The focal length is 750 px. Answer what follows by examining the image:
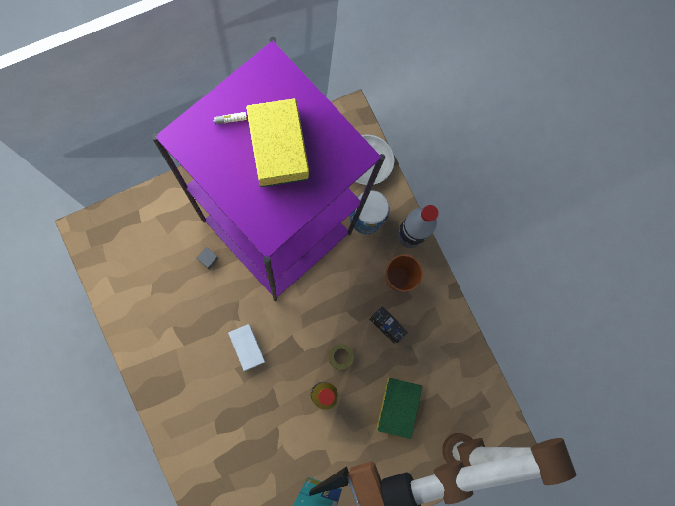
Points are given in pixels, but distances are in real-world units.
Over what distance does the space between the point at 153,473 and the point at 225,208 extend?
55.57 inches

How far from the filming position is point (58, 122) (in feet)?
4.998

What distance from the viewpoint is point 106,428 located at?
2.194m

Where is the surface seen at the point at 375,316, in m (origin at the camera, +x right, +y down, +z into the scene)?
(0.076, 0.127, 1.505)

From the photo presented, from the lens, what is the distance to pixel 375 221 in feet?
4.937

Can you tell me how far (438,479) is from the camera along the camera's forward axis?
1278 mm

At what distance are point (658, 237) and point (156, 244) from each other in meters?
1.620

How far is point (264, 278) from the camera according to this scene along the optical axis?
5.181 feet

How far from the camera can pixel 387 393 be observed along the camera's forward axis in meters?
1.543

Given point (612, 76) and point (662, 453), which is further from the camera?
point (612, 76)

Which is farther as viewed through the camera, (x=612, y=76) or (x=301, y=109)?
(x=612, y=76)

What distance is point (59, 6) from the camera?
7.821 ft

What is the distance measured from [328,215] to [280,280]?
0.310 m

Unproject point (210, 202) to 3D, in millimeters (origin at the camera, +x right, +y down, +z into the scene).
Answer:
(-221, -88, 1306)

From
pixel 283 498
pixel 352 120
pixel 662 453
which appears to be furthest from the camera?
pixel 662 453

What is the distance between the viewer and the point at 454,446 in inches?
59.89

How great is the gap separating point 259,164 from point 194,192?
0.351 meters
